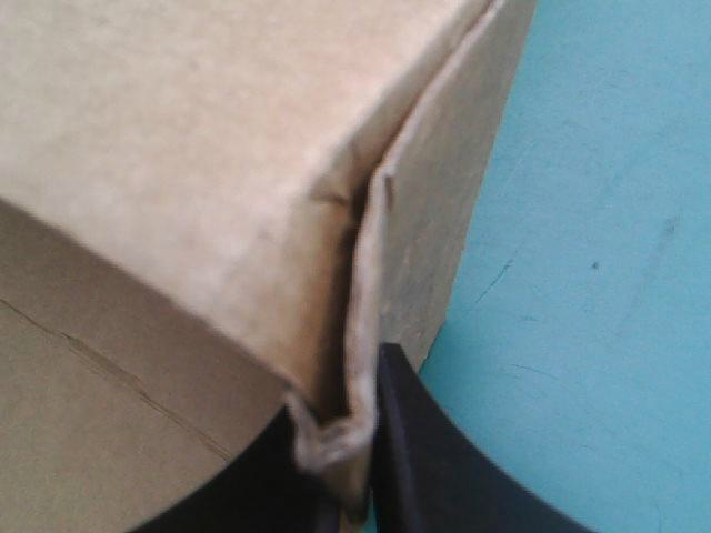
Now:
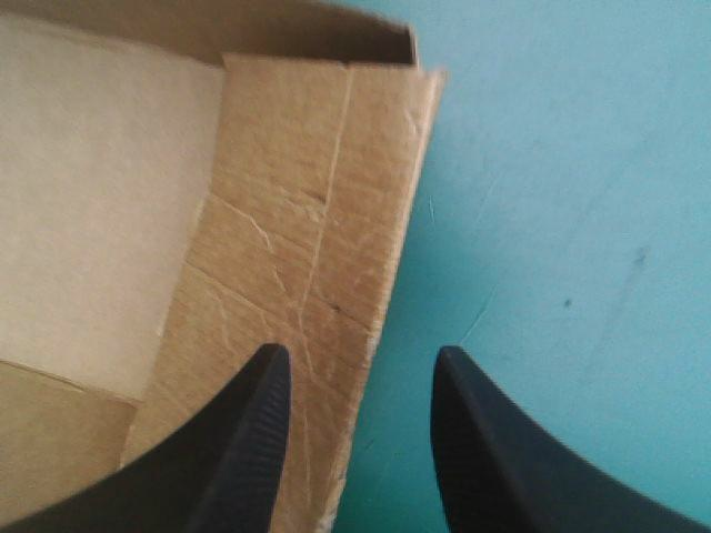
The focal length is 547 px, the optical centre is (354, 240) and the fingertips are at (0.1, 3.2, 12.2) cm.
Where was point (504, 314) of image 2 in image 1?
[529, 273]
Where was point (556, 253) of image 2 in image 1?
[583, 218]
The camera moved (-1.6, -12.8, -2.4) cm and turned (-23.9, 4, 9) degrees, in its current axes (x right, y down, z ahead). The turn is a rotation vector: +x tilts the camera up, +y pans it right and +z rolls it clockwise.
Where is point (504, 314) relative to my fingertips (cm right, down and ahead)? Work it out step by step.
In image 1: (529, 273)
Lens distortion: small
With the camera's turn undone = (529, 273) rotated by (23.9, -4, -9) degrees = (483, 11)
Parallax in y = 11 - 314 = -303 px
Pixels from centre = 11 - 240 = -229 px
Depth = (focal length * move down - pixels from centre * move ahead) / parallax = (547 * (-12.8) - (-229) * (-2.4)) / (-303) = (-7001.6 - 549.6) / (-303) = -7551.2 / (-303) = 24.9 cm
Right of the camera = (x - centre x) * depth / focal length = (504 - 354) * 24.9 / 547 = 6.8 cm
Down from the camera = (y - centre y) * depth / focal length = (314 - 240) * 24.9 / 547 = 3.4 cm
From the fingertips = (right, down, depth) - fingertips = (6.8, 3.4, 24.9) - (0.1, 3.2, 12.2) = (6.7, 0.2, 12.7) cm
Between the fingers? no
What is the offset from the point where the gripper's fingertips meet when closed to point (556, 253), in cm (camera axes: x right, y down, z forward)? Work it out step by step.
In image 1: (583, 218)
Lens distortion: small
With the camera's turn undone = (583, 218) rotated by (23.9, -4, -9) degrees = (539, -63)
Parallax in y = -63 - 253 = -316 px
Pixels from centre = -63 - 240 = -303 px
Depth = (focal length * move down - pixels from centre * move ahead) / parallax = (547 * (-12.8) - (-303) * (-2.4)) / (-316) = (-7001.6 - 727.2) / (-316) = -7728.8 / (-316) = 24.5 cm
Right of the camera = (x - centre x) * depth / focal length = (556 - 354) * 24.5 / 547 = 9.0 cm
Down from the camera = (y - centre y) * depth / focal length = (253 - 240) * 24.5 / 547 = 0.6 cm
From the fingertips = (right, down, depth) - fingertips = (9.0, 0.6, 24.5) - (0.1, 3.2, 12.2) = (8.9, -2.6, 12.3) cm
Between the fingers? no
